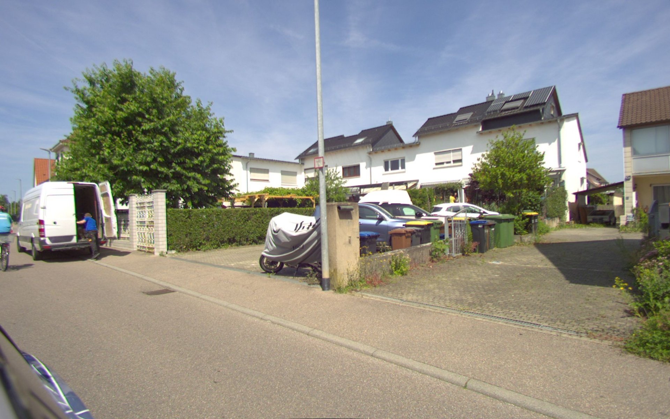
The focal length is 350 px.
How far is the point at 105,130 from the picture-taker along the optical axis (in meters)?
14.8

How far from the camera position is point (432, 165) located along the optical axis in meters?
29.3

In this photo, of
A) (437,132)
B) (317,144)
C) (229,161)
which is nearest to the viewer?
(229,161)

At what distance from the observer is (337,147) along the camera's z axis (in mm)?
36974

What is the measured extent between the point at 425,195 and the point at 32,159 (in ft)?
188

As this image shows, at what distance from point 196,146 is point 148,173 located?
8.25ft

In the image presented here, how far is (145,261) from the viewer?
1084 cm

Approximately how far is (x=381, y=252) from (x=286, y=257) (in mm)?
2084

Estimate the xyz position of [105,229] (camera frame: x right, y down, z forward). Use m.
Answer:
(-7.96, 0.73, 12.38)

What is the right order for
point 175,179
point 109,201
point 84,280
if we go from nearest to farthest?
point 84,280
point 109,201
point 175,179

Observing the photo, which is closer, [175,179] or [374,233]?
[374,233]

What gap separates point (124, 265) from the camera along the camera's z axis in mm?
10229

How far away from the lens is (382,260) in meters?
7.28

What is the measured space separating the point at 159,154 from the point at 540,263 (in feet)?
47.4

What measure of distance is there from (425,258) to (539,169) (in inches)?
245

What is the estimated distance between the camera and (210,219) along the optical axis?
13581mm

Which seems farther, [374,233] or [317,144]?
[317,144]

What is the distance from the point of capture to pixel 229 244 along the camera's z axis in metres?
14.3

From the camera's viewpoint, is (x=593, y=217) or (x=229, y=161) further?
(x=593, y=217)

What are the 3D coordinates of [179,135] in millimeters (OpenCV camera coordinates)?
(-6649, -3132, 15409)

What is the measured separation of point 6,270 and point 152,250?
4074mm

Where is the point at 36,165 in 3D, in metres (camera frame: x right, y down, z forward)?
(-42.36, -6.00, 50.34)

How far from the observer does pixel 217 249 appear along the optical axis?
13723 millimetres
